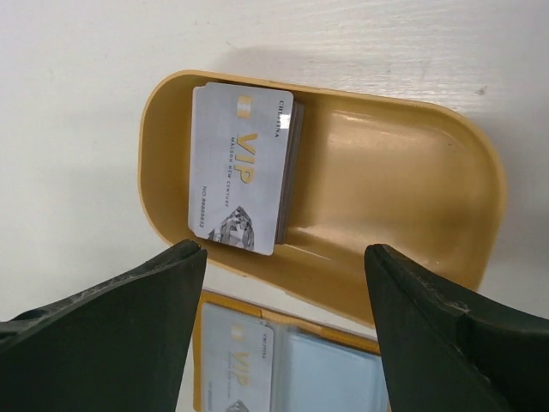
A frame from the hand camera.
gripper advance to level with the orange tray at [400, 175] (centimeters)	5.5
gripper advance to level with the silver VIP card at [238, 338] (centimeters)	1.1
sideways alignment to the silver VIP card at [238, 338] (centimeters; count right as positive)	-3.3
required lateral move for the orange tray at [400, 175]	right
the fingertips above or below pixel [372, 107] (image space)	below
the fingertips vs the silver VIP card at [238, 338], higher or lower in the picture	higher
